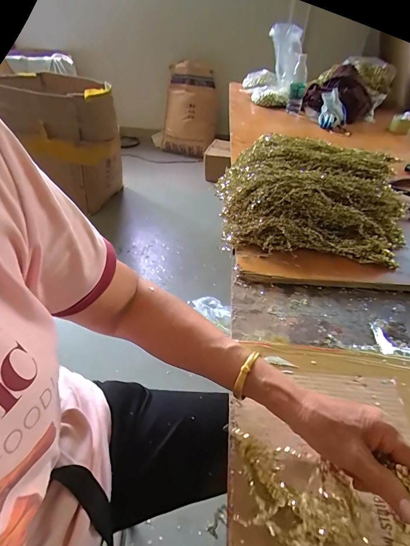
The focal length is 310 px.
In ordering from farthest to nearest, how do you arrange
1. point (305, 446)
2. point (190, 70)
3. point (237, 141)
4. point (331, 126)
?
point (190, 70) → point (331, 126) → point (237, 141) → point (305, 446)

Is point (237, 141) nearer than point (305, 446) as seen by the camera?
No

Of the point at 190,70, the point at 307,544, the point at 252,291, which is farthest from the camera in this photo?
the point at 190,70

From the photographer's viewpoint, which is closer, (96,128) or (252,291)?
(252,291)

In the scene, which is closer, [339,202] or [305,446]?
[305,446]

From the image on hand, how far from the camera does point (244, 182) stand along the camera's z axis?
23.81 inches

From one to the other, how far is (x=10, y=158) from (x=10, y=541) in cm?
25.8

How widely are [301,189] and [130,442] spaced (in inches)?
19.07

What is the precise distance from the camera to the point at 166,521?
751 millimetres

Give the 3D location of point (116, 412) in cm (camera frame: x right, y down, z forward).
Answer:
(-11.8, 18.6, 41.4)

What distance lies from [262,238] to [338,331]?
220mm

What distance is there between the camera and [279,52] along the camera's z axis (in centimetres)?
120.8

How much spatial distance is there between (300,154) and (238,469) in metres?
0.540

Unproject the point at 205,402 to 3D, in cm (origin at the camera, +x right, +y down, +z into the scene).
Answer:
(0.0, 19.0, 45.7)

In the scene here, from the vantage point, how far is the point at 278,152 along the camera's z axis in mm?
604

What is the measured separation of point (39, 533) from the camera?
25.4 cm

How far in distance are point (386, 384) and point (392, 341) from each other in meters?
0.086

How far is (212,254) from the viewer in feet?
5.260

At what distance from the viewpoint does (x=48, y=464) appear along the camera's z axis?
245 mm

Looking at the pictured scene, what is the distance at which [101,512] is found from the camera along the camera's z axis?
31.1 centimetres

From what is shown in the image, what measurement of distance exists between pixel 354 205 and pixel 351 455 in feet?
1.510

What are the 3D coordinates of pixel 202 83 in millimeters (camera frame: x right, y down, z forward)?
(-14, -1185, 1941)

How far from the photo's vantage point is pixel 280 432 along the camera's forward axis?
349 millimetres
